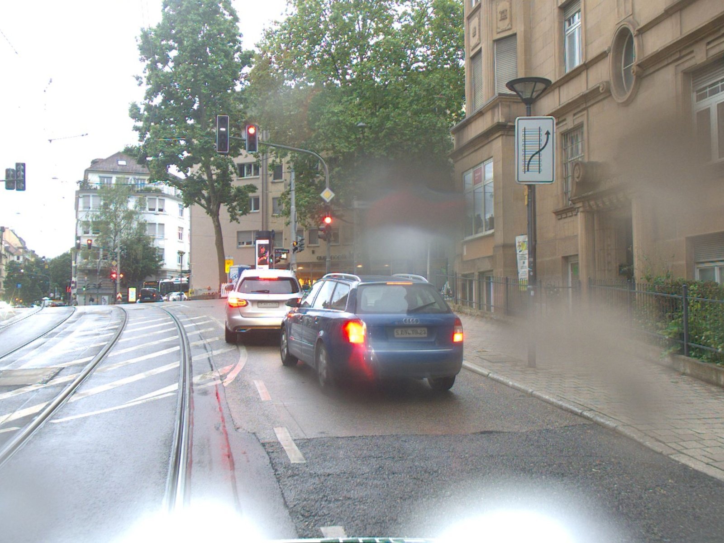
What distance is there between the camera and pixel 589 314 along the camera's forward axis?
17.2 m

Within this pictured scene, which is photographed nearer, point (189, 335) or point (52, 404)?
point (52, 404)

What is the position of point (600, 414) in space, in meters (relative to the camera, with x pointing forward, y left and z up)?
(7.82, -2.52, -1.44)

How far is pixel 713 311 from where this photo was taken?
39.3 ft

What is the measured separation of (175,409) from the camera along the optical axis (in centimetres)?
799

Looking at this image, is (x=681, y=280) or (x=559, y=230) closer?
(x=681, y=280)

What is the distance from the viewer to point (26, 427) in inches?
279

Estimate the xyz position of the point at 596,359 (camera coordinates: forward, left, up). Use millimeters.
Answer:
(12165, -3860, -1373)

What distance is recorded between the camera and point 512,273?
68.5 feet

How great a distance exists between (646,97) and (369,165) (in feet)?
130

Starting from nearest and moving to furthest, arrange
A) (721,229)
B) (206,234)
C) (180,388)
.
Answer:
1. (180,388)
2. (721,229)
3. (206,234)

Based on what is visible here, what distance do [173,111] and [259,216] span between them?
1498cm

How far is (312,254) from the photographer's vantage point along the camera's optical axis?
63.2 metres

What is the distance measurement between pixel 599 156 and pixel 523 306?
4.54m

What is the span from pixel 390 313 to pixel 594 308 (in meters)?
10.2

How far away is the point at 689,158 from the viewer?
14.8 meters

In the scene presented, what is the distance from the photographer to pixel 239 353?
13.8 meters

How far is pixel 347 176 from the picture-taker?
46446 millimetres

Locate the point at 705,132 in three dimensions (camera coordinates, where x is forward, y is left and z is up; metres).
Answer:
(14.95, -6.93, 2.67)

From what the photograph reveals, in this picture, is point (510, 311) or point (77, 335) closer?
point (77, 335)

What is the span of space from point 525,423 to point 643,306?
8.53 metres

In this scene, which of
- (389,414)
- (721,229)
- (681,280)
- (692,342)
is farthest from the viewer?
(721,229)

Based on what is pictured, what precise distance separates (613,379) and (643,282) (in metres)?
5.72
